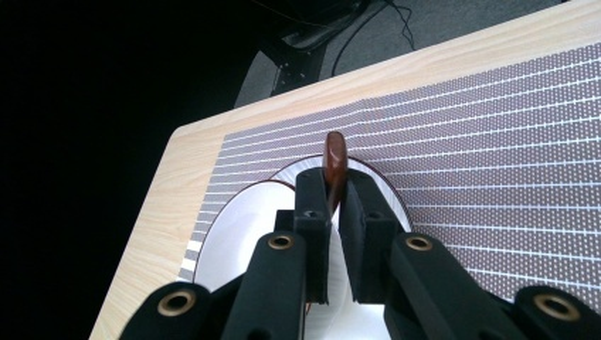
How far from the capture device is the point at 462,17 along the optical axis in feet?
3.45

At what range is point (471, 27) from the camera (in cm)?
101.2

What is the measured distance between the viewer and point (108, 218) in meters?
0.96

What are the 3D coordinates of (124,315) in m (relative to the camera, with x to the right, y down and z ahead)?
(-0.246, 0.204, 0.428)

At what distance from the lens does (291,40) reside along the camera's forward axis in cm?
169.8

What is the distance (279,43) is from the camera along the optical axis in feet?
4.76

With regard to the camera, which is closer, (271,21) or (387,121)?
(387,121)

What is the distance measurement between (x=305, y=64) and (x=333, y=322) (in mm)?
1503

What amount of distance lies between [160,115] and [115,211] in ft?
1.23

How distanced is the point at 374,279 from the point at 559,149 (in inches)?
6.48

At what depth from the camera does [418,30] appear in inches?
45.74

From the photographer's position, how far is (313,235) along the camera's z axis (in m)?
0.07

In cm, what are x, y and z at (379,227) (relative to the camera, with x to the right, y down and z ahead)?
(1.9, 1.4, 7.3)

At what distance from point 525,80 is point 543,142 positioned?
0.05m

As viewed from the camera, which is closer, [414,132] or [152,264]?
[414,132]

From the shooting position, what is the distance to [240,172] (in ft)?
1.23

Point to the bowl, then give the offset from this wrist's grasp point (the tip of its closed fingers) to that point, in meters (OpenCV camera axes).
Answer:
(241, 234), offset (-0.053, 0.043, 0.123)

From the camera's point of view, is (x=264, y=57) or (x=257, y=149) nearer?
(x=257, y=149)
